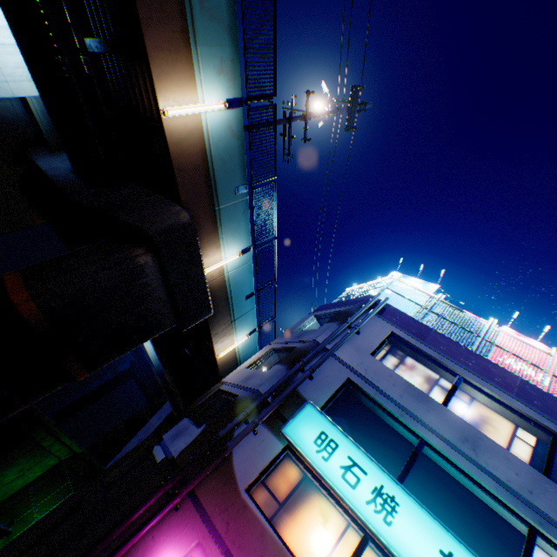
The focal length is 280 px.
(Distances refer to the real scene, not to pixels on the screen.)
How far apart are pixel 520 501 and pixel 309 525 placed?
5375mm

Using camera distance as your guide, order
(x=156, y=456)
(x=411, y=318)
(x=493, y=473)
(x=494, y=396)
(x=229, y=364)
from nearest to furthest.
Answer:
(x=493, y=473) → (x=156, y=456) → (x=494, y=396) → (x=411, y=318) → (x=229, y=364)

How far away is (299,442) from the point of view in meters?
8.01

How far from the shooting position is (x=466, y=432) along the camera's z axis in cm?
832

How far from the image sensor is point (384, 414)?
918 centimetres

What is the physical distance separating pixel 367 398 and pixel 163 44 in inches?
443

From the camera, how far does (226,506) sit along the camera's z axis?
22.8 feet

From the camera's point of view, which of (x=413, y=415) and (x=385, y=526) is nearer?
(x=385, y=526)

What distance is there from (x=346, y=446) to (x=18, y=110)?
19176mm

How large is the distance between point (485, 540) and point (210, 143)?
42.0 ft

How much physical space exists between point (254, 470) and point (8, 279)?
7770mm

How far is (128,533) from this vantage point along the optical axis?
6.55 meters

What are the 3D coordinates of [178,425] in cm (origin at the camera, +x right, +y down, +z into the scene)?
(-361, 531, 1008)

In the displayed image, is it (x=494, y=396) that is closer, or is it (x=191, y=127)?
(x=191, y=127)

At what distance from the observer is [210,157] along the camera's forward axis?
839 cm

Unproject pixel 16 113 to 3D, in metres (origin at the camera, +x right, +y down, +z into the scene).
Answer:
(-11.96, -7.52, 12.70)

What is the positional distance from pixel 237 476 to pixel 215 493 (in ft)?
2.07

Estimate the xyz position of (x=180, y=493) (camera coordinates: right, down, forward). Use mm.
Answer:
(-2410, 5281, 6855)

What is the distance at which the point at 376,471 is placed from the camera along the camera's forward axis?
747cm

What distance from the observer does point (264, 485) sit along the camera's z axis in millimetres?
7812

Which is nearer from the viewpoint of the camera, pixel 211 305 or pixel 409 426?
pixel 409 426

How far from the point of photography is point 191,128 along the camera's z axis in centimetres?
761

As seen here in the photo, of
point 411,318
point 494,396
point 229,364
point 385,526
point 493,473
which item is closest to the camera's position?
point 385,526
